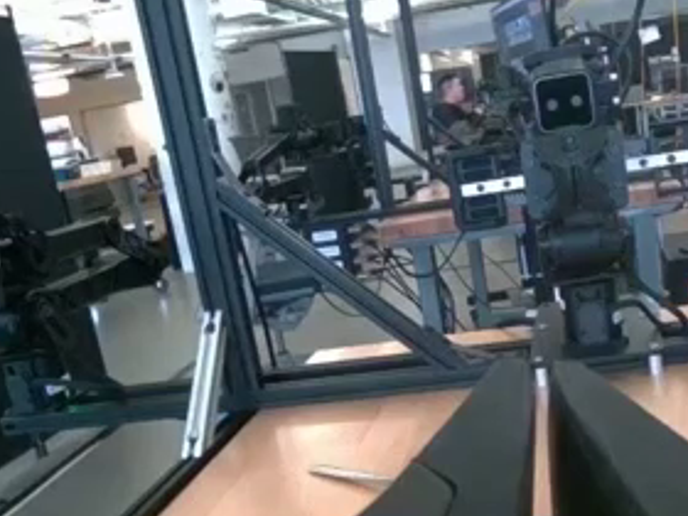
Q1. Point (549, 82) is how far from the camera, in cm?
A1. 64.8

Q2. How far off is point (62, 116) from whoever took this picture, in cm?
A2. 398.5

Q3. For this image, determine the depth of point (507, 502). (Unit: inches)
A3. 2.5

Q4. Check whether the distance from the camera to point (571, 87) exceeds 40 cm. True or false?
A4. True

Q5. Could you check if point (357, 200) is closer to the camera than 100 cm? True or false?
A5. False

